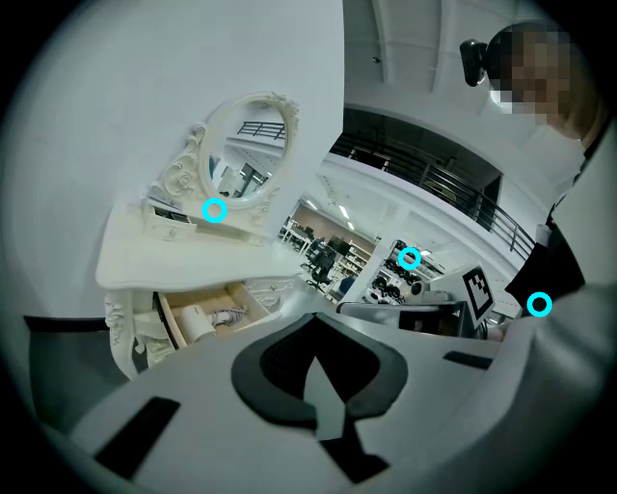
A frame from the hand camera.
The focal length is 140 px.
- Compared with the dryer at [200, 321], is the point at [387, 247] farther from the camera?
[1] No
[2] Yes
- 2
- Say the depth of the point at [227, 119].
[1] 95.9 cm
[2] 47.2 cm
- 2
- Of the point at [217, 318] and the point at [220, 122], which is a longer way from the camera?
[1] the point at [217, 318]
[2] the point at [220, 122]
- 2
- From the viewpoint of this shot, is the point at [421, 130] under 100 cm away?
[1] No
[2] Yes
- 1
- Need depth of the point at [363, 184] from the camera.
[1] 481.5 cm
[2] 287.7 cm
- 2
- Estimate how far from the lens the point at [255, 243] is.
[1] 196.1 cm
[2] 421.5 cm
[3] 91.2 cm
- 3
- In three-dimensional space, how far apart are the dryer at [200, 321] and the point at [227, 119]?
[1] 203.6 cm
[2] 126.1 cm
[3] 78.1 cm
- 3
